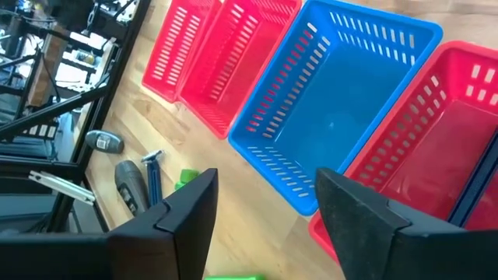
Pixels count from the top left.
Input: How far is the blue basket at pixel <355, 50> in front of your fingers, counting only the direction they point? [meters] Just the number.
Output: 0.160
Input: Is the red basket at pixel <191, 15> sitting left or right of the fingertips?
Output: left
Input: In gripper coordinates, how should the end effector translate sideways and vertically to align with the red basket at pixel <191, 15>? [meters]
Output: 0.099 left, 0.099 up
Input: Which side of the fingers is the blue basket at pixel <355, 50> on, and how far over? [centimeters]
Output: 9.3 right
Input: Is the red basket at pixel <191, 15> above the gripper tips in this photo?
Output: yes
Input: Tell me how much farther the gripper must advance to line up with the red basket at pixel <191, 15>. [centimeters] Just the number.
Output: 34.3
